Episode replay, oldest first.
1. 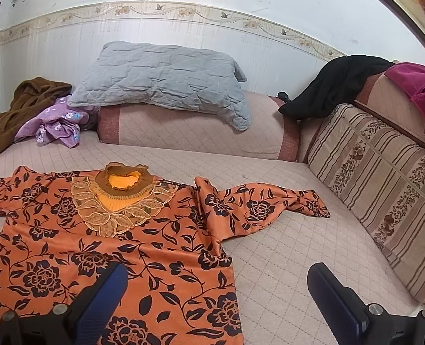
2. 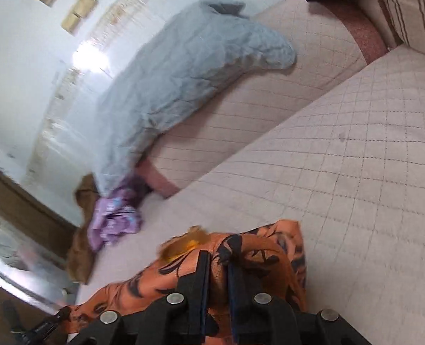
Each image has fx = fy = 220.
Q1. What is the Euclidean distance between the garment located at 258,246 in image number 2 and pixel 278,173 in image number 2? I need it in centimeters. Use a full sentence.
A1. The distance from the garment located at 258,246 in image number 2 to pixel 278,173 in image number 2 is 25.8 centimetres.

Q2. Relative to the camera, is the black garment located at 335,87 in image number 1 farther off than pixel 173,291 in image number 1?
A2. yes

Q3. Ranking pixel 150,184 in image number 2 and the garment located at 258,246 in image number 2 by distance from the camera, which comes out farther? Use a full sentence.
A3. Of pixel 150,184 in image number 2 and the garment located at 258,246 in image number 2, the one farther from the camera is pixel 150,184 in image number 2.

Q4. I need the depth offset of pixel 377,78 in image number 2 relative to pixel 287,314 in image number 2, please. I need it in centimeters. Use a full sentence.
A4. With pixel 287,314 in image number 2 set to zero depth, pixel 377,78 in image number 2 sits at 24.5 centimetres.

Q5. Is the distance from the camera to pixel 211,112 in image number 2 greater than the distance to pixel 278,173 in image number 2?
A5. yes

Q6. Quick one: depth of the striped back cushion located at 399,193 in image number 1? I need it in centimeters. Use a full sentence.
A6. From the lens, the striped back cushion located at 399,193 in image number 1 is about 43.0 centimetres away.

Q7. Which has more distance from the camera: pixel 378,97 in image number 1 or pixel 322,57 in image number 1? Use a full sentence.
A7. Out of pixel 322,57 in image number 1 and pixel 378,97 in image number 1, the one further from the camera is pixel 322,57 in image number 1.

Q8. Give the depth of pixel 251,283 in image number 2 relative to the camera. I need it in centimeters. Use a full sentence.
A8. The distance from the camera to pixel 251,283 in image number 2 is 8.3 centimetres.

